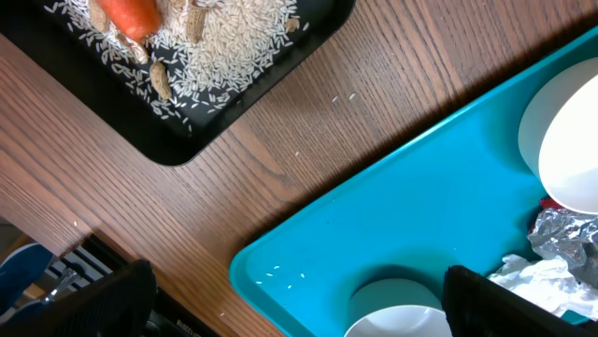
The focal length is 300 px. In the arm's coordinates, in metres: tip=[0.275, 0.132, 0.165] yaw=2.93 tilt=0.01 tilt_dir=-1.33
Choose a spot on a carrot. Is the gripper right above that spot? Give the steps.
Carrot: at (134, 17)
Going straight down, the gripper lands at: (300, 119)
Error right in the image ≈ -0.105 m
Error up in the image ≈ 0.075 m
Image right, in the arm's axes = (cos(yaw), sin(yaw)) = (cos(2.93), sin(2.93)) = (-0.978, 0.210)
Image up, in the arm's axes = (-sin(yaw), cos(yaw)) = (-0.210, -0.978)
Move = error right × image right + error up × image up = -0.105 × (-0.978, 0.210) + 0.075 × (-0.210, -0.978) = (0.087, -0.095) m
Target = tip + move = (0.275, 0.132) + (0.087, -0.095) = (0.362, 0.037) m
Length of the move = √(0.087² + (-0.095)²) = 0.129 m
Lined up (within 0.02 m)? 0.129 ≥ 0.02, so no
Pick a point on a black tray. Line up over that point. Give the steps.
Black tray: at (35, 29)
Going straight down, the gripper lands at: (300, 119)
Error right in the image ≈ -0.192 m
Error up in the image ≈ 0.067 m
Image right, in the arm's axes = (cos(yaw), sin(yaw)) = (cos(2.93), sin(2.93)) = (-0.978, 0.210)
Image up, in the arm's axes = (-sin(yaw), cos(yaw)) = (-0.210, -0.978)
Move = error right × image right + error up × image up = -0.192 × (-0.978, 0.210) + 0.067 × (-0.210, -0.978) = (0.174, -0.106) m
Target = tip + move = (0.275, 0.132) + (0.174, -0.106) = (0.449, 0.026) m
Length of the move = √(0.174² + (-0.106)²) = 0.204 m
Lined up already (within 0.02 m)? 0.204 ≥ 0.02, so no
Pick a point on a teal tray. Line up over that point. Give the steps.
Teal tray: at (434, 211)
Going straight down, the gripper lands at: (300, 119)
Error right in the image ≈ 0.127 m
Error up in the image ≈ -0.086 m
Image right, in the arm's axes = (cos(yaw), sin(yaw)) = (cos(2.93), sin(2.93)) = (-0.978, 0.210)
Image up, in the arm's axes = (-sin(yaw), cos(yaw)) = (-0.210, -0.978)
Move = error right × image right + error up × image up = 0.127 × (-0.978, 0.210) + (-0.086) × (-0.210, -0.978) = (-0.106, 0.111) m
Target = tip + move = (0.275, 0.132) + (-0.106, 0.111) = (0.169, 0.243) m
Length of the move = √((-0.106)² + 0.111²) = 0.153 m
Lined up already (within 0.02 m)? 0.153 ≥ 0.02, so no
